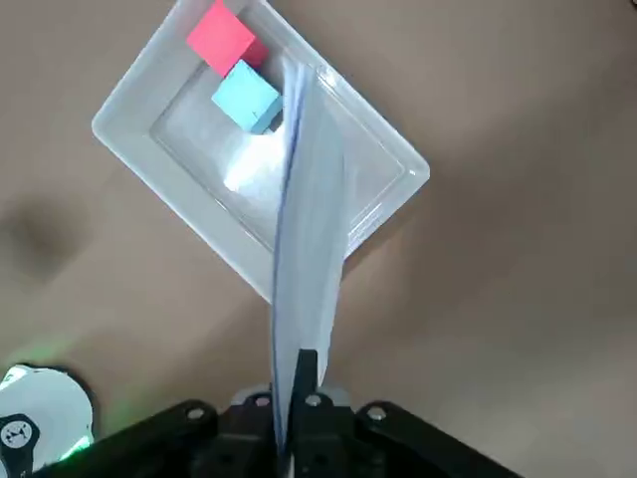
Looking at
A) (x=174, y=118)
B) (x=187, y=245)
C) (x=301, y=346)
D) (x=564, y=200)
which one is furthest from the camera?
(x=187, y=245)

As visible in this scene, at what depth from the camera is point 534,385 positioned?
550 mm

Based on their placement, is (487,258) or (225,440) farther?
(487,258)

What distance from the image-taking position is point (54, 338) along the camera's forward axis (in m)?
0.64

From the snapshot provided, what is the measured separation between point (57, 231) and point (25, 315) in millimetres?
164

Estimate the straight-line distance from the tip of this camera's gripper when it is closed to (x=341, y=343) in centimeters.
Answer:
43.0

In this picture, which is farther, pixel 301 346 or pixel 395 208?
pixel 395 208

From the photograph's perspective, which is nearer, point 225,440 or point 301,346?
point 225,440

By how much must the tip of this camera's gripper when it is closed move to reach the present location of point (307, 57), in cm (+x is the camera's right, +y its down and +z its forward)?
(-0.7, -26.7, 28.8)

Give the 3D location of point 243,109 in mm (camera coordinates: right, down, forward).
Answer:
(-91, -160, 456)

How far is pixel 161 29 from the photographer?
412 millimetres

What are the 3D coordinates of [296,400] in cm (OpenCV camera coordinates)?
(-0.7, 4.6, 11.4)

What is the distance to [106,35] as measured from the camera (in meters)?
0.52

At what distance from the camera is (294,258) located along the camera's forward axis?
0.428 ft

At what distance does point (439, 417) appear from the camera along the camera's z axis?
1.900 ft

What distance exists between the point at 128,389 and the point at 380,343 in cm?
42.6

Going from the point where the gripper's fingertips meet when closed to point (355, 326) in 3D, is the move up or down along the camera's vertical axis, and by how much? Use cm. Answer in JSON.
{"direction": "down", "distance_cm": 6.8}

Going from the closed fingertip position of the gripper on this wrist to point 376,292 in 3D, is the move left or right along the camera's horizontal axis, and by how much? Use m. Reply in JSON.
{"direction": "right", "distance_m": 0.089}

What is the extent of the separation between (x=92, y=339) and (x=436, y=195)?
1.911 feet

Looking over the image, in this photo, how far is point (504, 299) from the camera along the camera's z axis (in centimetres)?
52.9

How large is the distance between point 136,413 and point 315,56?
0.62 m

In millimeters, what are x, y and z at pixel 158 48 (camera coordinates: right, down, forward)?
(-181, -220, 429)

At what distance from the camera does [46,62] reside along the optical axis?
53.9cm

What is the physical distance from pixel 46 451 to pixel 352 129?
0.65 meters

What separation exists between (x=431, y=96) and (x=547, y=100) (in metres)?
0.14

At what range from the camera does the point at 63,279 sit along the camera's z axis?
0.61 m

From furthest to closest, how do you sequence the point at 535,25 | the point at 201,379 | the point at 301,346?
the point at 201,379, the point at 535,25, the point at 301,346
